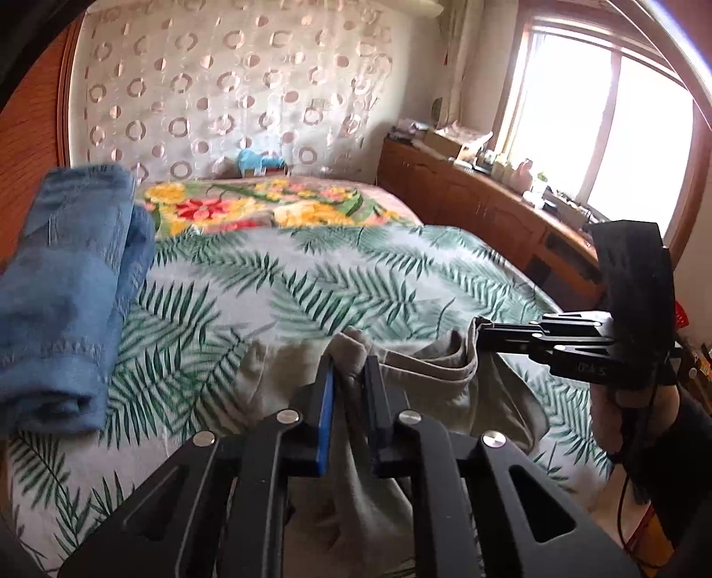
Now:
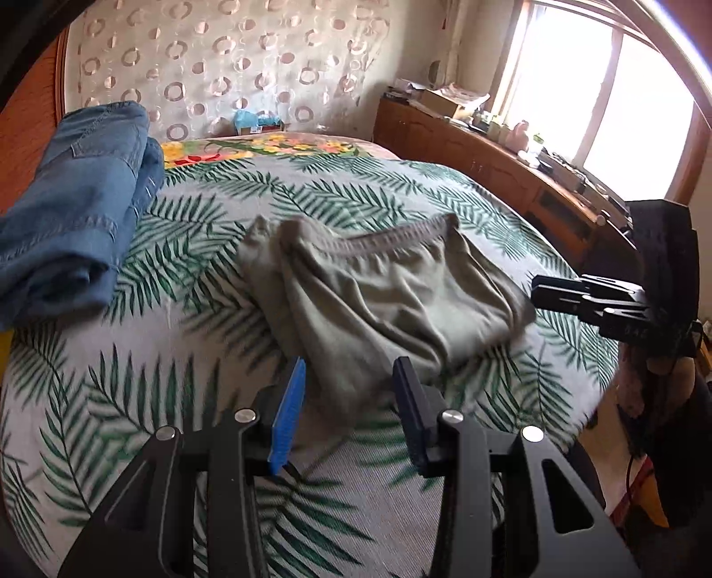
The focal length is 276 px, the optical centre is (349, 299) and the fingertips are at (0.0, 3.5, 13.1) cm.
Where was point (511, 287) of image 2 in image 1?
[533, 406]
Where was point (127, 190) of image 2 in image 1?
[107, 295]
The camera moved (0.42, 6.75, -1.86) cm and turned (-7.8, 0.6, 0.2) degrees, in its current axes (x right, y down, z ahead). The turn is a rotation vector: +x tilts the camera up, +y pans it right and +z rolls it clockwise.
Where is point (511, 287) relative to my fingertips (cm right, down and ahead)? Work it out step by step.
Same point in image 1: (533, 406)
Lens distortion: too large to triangulate
Estimated depth ≈ 20.2 cm
Right of the camera ≈ 13.6 cm
Down from the camera ≈ -1.0 cm
Offset = (right, down, depth) − fingertips = (13.6, -1.0, 20.2) − (0.0, 3.5, 13.1) = (13.6, -4.5, 7.1) cm
Is that point where the fingertips would close? no
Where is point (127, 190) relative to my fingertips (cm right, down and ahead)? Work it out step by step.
Same point in image 1: (107, 295)
Lens distortion: too large to triangulate
Estimated depth ≈ 15.9 cm
Right of the camera ≈ -18.3 cm
Down from the camera ≈ -9.0 cm
Offset = (right, down, depth) − fingertips = (-18.3, -9.0, 15.9) − (0.0, 3.5, 13.1) = (-18.3, -12.5, 2.8) cm
Is that point where the fingertips would close? no
